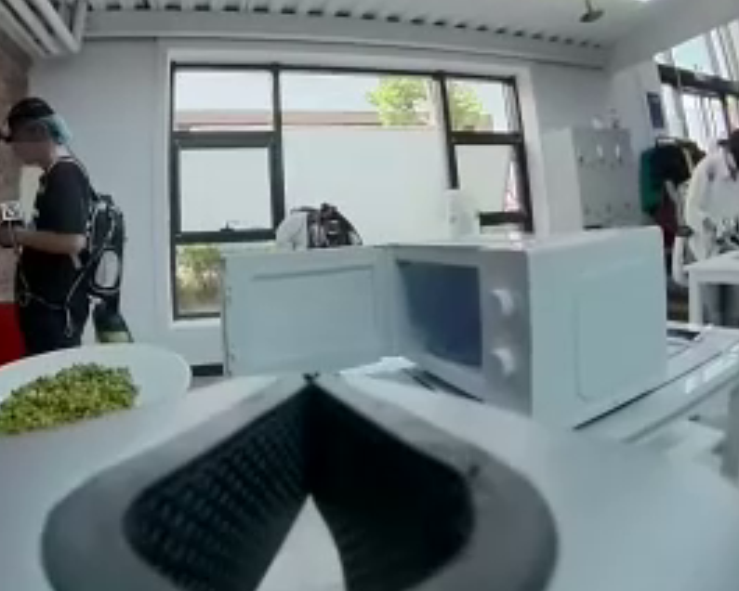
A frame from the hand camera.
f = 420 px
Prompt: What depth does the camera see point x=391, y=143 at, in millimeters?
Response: Roughly 3169 millimeters.

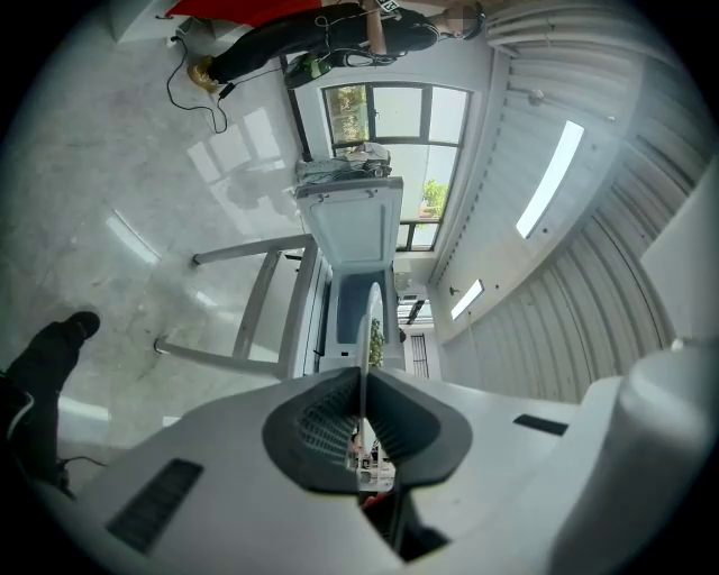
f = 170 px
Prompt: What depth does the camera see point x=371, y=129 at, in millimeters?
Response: Roughly 1806 millimeters.

